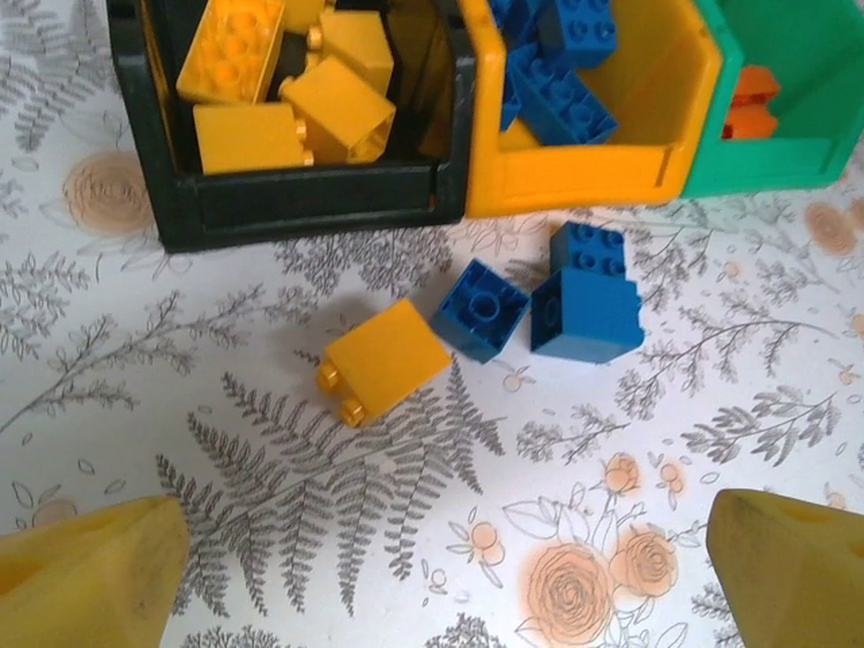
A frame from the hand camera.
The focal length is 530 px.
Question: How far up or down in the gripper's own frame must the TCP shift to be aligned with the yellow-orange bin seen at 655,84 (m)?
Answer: up by 0.066 m

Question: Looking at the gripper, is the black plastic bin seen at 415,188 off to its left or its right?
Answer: left

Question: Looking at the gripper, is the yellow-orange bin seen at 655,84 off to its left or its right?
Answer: right

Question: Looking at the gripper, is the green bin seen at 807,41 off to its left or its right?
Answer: right

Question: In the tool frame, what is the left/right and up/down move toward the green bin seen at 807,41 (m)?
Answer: right by 0.213 m, then up by 0.088 m

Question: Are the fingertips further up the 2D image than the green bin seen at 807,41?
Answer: no

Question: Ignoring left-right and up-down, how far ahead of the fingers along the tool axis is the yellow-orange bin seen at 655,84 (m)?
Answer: approximately 0.216 m

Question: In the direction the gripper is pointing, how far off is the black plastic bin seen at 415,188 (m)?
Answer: approximately 0.147 m

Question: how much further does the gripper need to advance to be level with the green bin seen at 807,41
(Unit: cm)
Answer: approximately 27.6 cm

